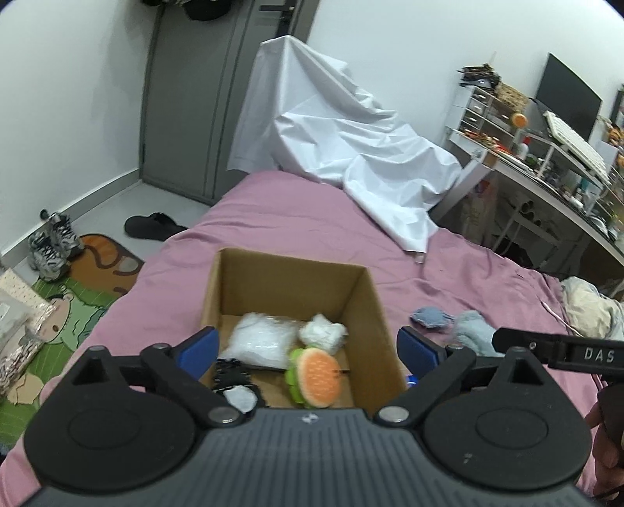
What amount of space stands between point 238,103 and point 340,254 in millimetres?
962

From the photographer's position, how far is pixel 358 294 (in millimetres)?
303

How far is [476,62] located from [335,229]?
0.92 m

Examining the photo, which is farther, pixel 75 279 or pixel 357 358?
pixel 75 279

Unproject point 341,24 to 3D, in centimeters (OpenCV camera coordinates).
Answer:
(12.3, -88.7, 81.6)

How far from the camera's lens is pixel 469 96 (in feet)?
2.43

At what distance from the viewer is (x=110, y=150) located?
43.26 inches

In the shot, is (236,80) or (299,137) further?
(236,80)

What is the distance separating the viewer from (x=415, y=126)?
0.97 metres

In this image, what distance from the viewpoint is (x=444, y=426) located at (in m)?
0.05

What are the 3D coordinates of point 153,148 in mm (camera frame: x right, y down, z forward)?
(-822, -593, 1293)

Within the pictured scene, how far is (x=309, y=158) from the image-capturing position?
669 mm

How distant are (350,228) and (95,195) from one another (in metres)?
1.26

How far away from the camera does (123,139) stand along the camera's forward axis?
3.792ft

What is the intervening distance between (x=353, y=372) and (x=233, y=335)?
0.13m

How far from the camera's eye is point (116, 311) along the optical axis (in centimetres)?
27.6

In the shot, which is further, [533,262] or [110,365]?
[533,262]
